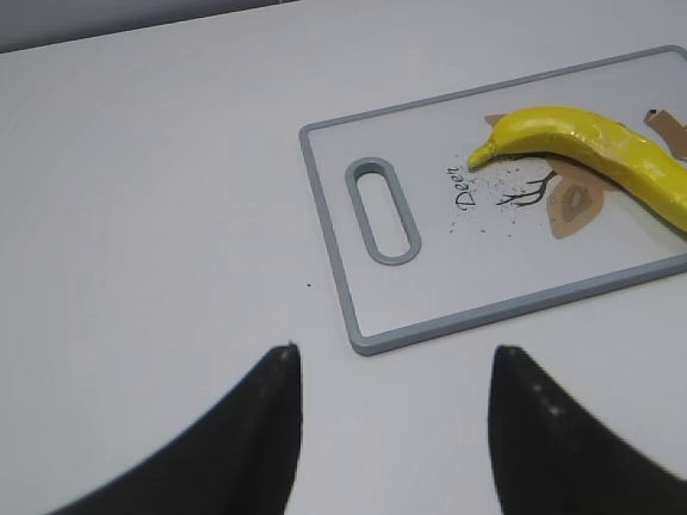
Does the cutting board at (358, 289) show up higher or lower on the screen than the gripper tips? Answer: higher
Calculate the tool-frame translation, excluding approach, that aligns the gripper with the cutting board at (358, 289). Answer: left by 0.022 m, down by 0.102 m
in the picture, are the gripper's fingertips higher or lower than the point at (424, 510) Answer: higher
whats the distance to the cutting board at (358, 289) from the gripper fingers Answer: about 0.281 m
